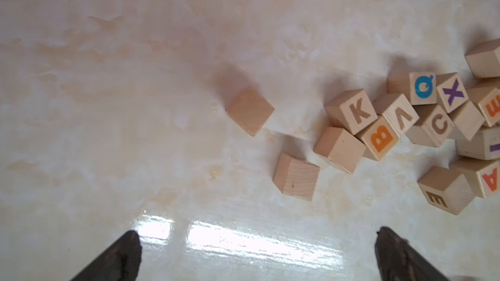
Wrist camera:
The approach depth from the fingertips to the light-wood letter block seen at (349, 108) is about 12.5 cm.
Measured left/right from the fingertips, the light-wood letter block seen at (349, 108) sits 8.6 cm right.
